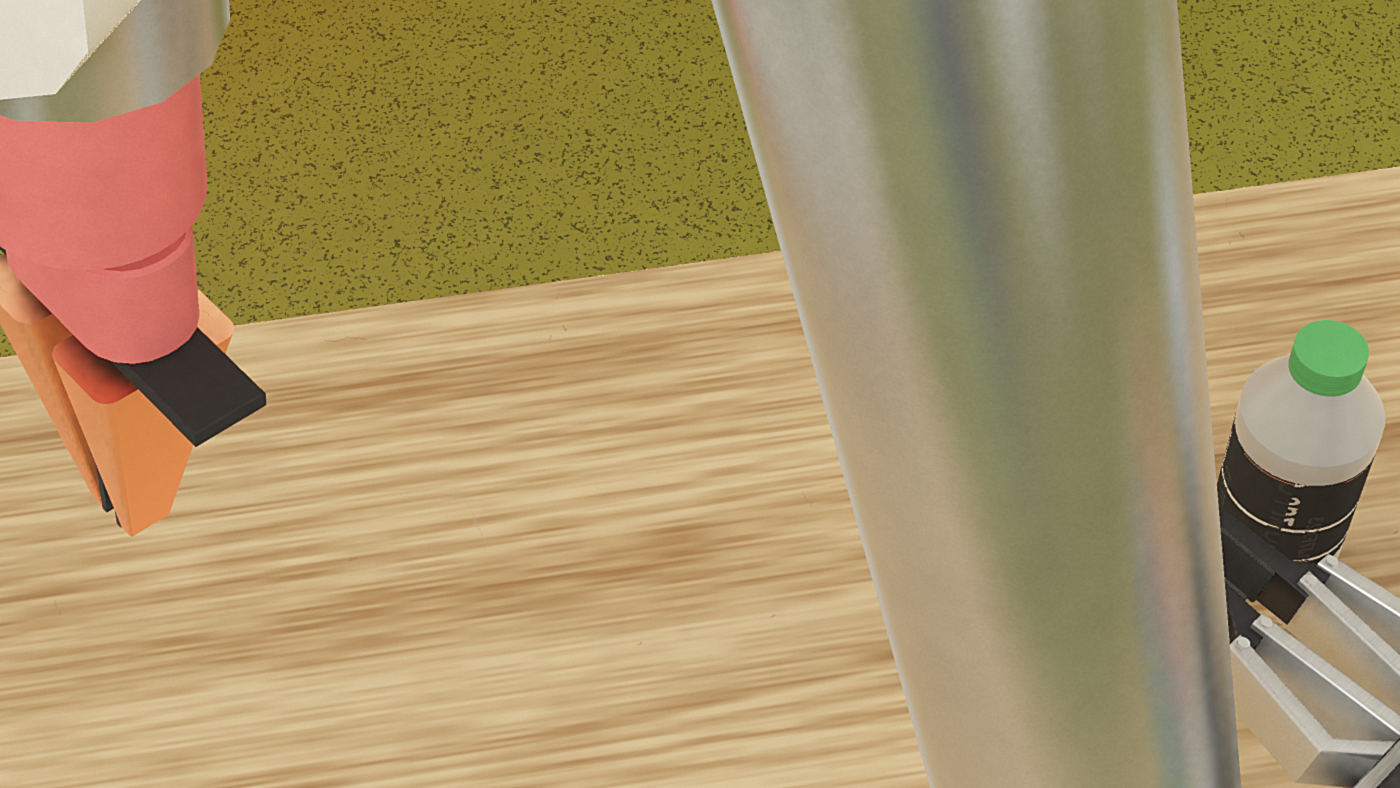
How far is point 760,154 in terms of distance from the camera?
1.200 ft

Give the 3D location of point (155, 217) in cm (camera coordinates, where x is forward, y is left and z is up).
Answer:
(53.1, 13.7, 4.4)

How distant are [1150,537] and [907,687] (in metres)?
0.09

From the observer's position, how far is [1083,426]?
37.8cm

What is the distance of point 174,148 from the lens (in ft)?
1.71

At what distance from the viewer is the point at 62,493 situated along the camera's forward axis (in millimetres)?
1011

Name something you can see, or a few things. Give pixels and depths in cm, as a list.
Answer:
- bottle (1304, 443): 87.6 cm

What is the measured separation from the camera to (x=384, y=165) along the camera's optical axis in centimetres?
208.4

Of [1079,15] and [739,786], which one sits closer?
[1079,15]

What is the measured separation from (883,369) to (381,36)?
1.90m

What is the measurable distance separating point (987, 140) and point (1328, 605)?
497mm

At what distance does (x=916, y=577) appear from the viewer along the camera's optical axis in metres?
0.42

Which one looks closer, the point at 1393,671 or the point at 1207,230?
the point at 1393,671

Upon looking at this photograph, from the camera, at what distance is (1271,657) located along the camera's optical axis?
76.3cm

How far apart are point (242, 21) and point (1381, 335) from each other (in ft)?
4.86

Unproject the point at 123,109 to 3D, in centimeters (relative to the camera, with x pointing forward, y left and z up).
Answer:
(48.8, 13.3, 6.6)

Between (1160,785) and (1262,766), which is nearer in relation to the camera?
(1160,785)

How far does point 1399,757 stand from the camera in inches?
29.32
